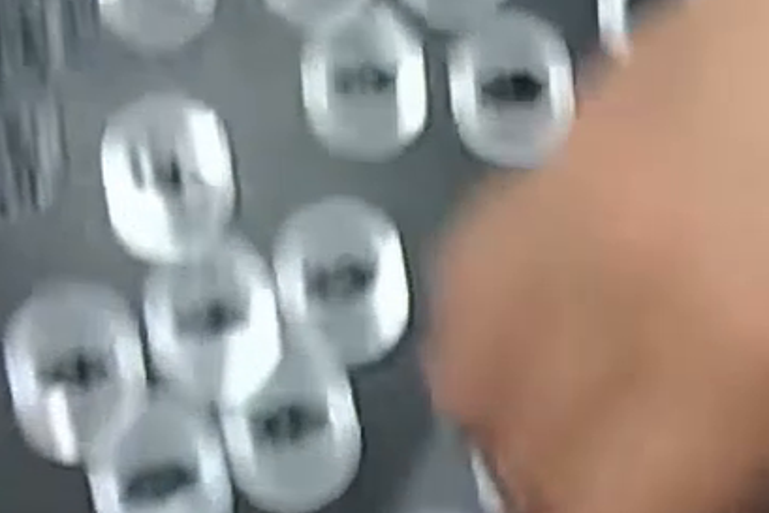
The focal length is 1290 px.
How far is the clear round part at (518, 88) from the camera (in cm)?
29.8
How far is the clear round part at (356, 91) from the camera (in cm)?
29.7
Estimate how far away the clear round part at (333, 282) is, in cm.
28.3
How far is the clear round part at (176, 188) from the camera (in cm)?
28.8
